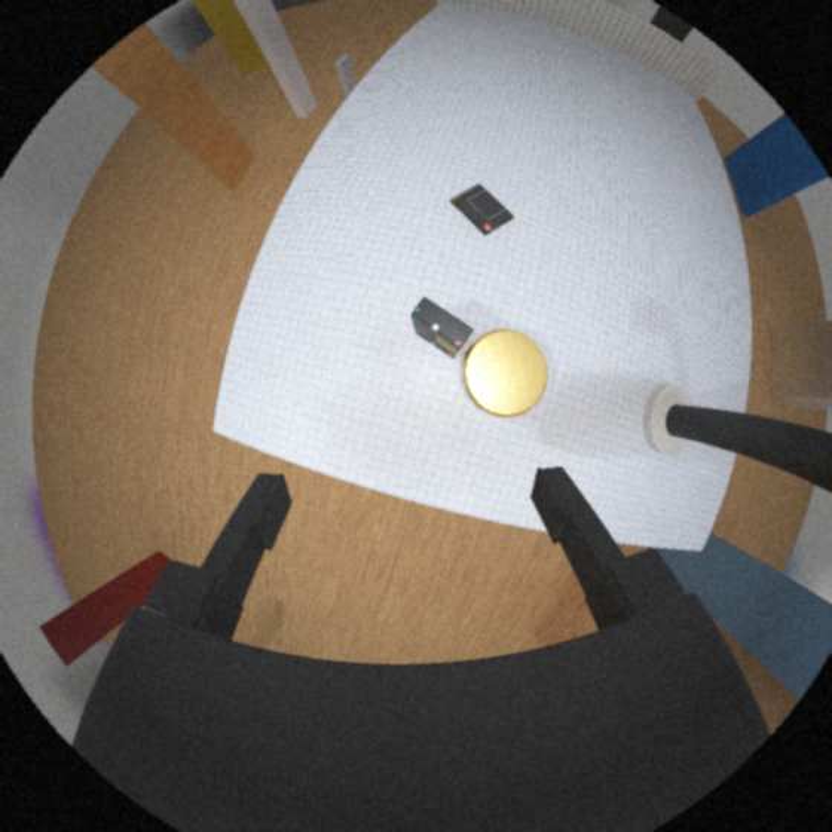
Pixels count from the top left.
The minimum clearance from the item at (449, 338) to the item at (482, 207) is 12 cm.
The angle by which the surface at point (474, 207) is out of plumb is 89 degrees.
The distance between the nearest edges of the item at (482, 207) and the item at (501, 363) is 12 cm.
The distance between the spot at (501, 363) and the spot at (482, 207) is 19 cm.
